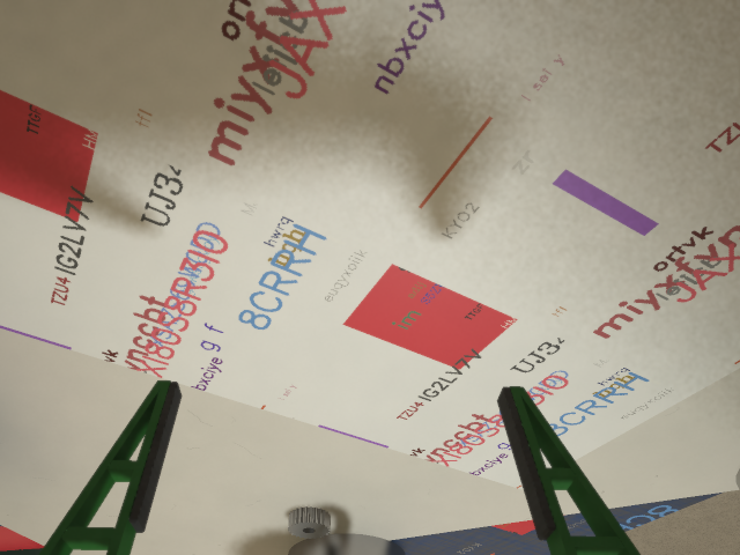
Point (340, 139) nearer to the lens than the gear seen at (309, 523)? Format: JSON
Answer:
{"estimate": true}
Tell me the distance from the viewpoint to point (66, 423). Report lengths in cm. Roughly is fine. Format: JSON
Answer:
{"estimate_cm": 22}
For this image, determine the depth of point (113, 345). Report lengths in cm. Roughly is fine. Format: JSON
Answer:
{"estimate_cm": 18}
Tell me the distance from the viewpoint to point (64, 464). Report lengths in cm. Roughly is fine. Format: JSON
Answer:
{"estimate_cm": 25}
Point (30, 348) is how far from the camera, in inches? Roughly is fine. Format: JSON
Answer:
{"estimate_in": 7}
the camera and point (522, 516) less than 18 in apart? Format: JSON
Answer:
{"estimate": true}
